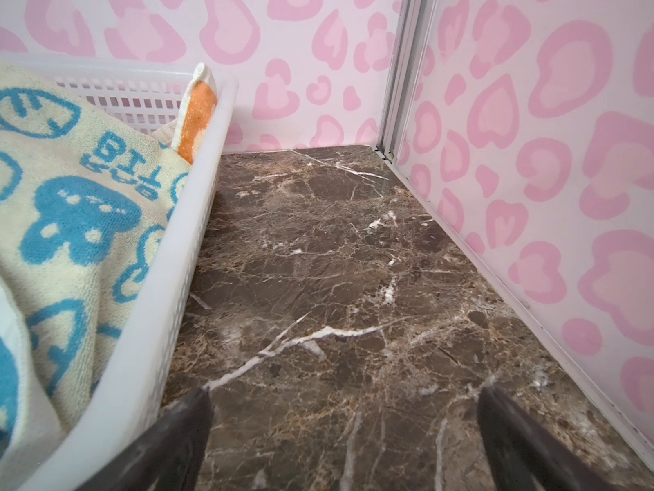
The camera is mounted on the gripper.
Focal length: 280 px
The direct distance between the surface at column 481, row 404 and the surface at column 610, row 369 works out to 0.261 m.
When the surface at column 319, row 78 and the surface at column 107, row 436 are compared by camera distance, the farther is the surface at column 319, row 78.
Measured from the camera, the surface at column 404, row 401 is 0.181 m away.
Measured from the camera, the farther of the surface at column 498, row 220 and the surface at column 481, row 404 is the surface at column 498, row 220.
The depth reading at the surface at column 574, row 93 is 0.232 m.
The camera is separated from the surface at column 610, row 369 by 0.233 m.
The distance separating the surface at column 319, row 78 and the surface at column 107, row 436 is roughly 0.434 m.
